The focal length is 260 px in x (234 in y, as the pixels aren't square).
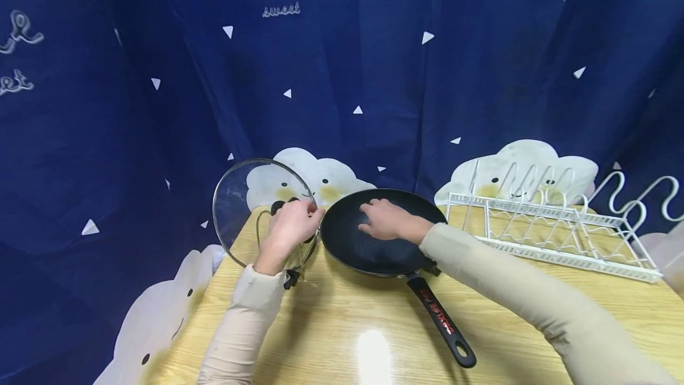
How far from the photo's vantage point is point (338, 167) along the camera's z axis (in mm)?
753

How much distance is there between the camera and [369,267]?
24.98 inches

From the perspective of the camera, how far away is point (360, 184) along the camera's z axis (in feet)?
2.522

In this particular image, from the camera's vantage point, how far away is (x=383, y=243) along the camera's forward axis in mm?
651

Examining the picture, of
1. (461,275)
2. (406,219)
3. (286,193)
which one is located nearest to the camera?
(461,275)

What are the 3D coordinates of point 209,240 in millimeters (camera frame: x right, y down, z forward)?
(-334, 138, 662)

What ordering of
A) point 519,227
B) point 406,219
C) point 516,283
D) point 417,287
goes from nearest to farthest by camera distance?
1. point 516,283
2. point 406,219
3. point 417,287
4. point 519,227

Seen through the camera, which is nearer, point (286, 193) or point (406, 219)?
point (406, 219)

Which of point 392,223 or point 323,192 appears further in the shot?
point 323,192

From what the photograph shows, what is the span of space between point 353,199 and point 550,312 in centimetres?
51.8

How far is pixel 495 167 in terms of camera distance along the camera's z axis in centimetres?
69.5

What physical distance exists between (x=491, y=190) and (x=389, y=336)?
52.2 centimetres

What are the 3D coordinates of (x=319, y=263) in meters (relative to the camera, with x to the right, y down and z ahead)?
(-0.050, 0.201, 0.651)

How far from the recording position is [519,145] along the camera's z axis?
0.636 meters

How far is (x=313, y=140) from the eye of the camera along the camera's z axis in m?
0.699

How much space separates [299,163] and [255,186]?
180 millimetres

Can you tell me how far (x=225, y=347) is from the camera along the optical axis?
33.9 cm

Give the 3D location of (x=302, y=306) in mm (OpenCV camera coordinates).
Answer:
(-80, 277, 558)

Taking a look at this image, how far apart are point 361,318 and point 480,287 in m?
0.275

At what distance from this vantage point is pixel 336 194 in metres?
0.807

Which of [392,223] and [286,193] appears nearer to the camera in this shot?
[392,223]

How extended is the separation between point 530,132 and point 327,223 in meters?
0.564

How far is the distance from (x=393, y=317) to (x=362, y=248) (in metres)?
0.194
